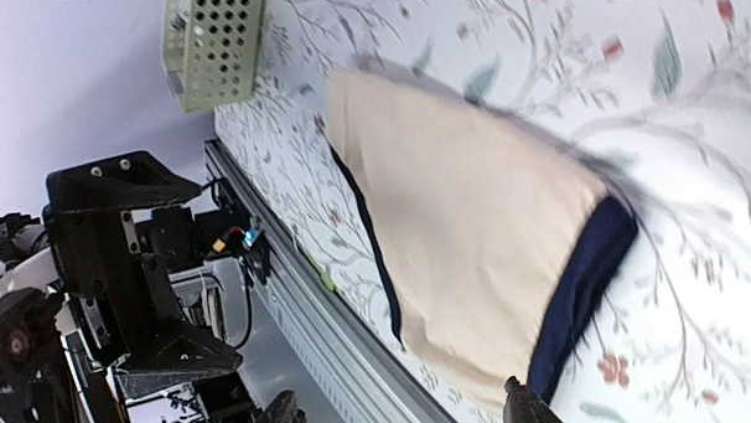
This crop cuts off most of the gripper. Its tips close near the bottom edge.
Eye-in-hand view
jaw tips to the beige cloth at (480, 210) forward along the tool axis: 12.2 centimetres
sideways offset of the beige cloth at (480, 210) from fingertips: right 4.0 centimetres
